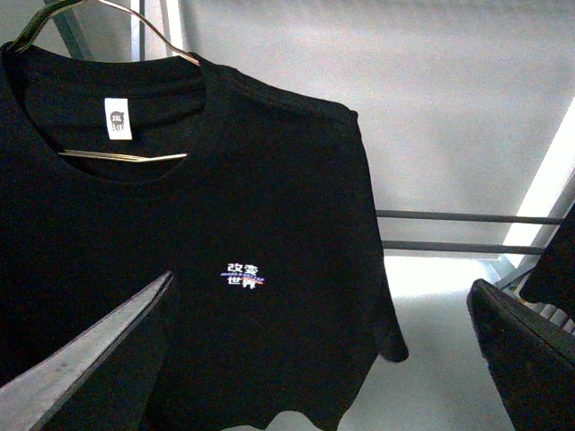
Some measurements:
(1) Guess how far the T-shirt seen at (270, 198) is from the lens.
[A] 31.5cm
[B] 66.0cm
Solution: A
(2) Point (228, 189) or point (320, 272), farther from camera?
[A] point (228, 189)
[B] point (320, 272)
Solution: B
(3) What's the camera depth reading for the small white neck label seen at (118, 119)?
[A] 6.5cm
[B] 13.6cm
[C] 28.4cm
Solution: C
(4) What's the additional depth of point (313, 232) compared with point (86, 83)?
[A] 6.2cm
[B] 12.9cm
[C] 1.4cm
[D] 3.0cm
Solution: A
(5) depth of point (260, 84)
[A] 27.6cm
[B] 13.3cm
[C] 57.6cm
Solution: A
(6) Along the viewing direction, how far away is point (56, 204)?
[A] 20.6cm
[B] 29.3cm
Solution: B
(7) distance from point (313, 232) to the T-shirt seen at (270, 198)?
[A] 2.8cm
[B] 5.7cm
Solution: B
